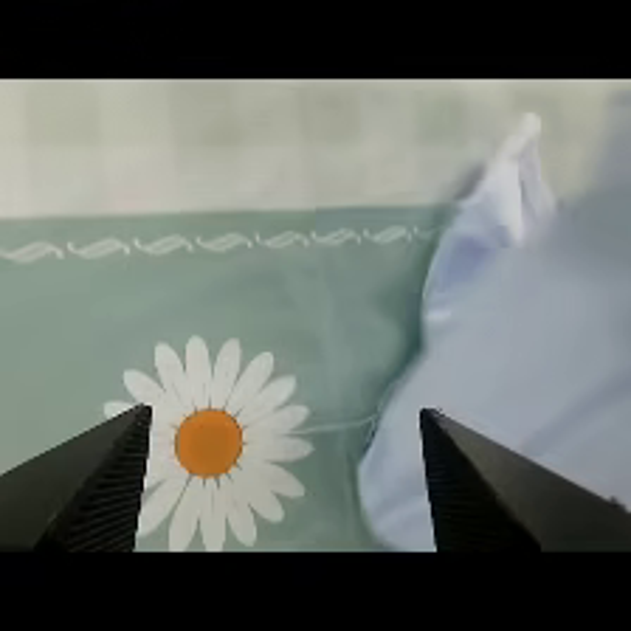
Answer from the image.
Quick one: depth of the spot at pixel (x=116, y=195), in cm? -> 37.3 cm
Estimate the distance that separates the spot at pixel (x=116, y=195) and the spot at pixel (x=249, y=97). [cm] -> 10.2 cm
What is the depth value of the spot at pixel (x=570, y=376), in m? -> 0.457 m
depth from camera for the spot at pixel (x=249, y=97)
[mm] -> 405 mm
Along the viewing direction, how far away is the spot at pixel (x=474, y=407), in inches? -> 17.0 in
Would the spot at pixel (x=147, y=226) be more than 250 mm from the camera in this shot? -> Yep
